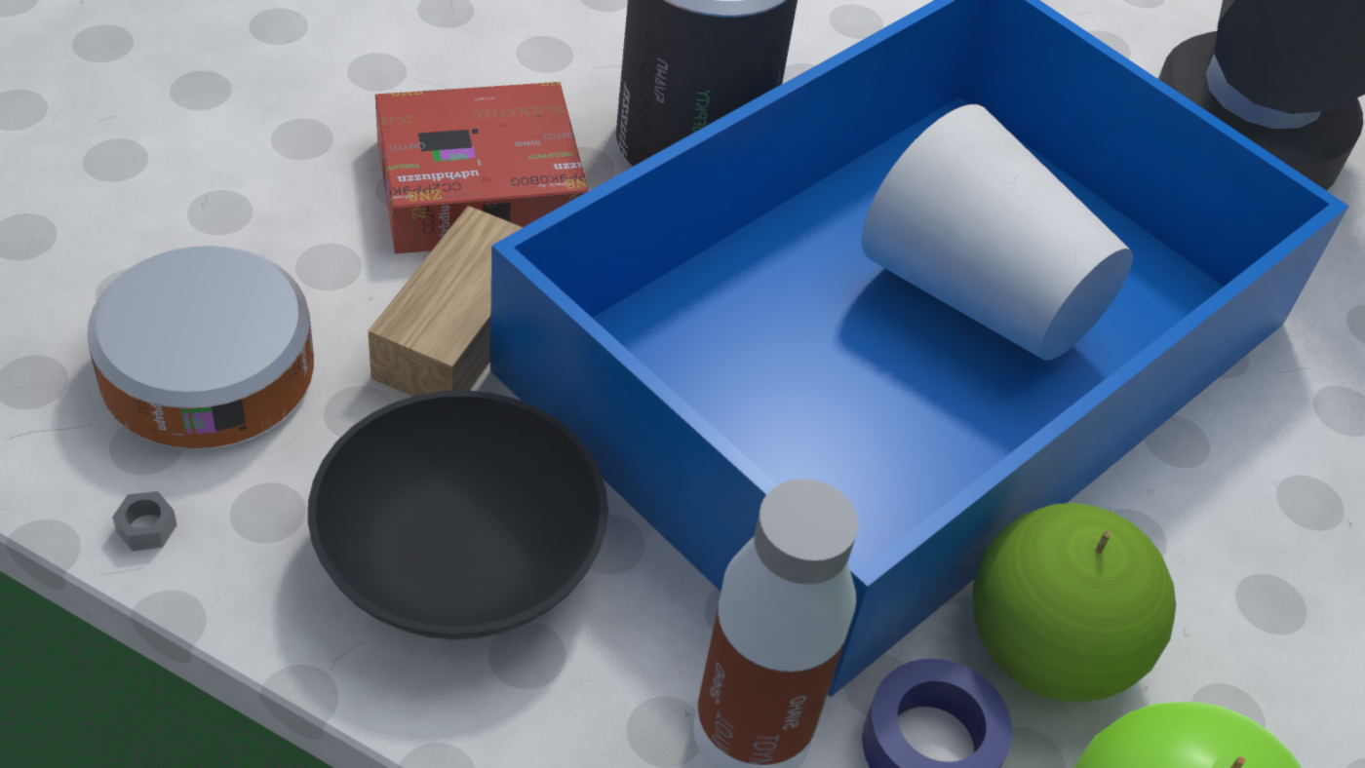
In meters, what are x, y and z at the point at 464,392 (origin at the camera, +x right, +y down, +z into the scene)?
(-0.085, 0.003, 0.656)

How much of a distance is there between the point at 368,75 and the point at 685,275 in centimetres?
19.6

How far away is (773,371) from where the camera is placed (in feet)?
2.352

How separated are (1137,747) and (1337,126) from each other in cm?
39.5

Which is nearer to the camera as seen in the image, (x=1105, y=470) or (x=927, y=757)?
(x=927, y=757)

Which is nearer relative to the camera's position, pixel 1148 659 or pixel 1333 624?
pixel 1148 659

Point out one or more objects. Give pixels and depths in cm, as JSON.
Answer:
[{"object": "bottle", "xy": [779, 631], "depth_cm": 52.3}]

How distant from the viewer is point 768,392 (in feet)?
2.328

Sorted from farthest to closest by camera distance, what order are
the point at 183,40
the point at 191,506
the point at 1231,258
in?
the point at 183,40 → the point at 1231,258 → the point at 191,506

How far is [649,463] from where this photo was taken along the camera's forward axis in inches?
25.16

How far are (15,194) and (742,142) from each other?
32.1 centimetres

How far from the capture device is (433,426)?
0.659 metres

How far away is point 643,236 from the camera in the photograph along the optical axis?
0.713m

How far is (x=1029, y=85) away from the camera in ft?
2.645

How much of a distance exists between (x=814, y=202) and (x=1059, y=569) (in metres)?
0.257

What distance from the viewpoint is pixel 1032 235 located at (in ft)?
2.247

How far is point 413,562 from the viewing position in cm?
63.7

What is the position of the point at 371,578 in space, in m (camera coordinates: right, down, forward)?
(-0.115, 0.072, 0.626)
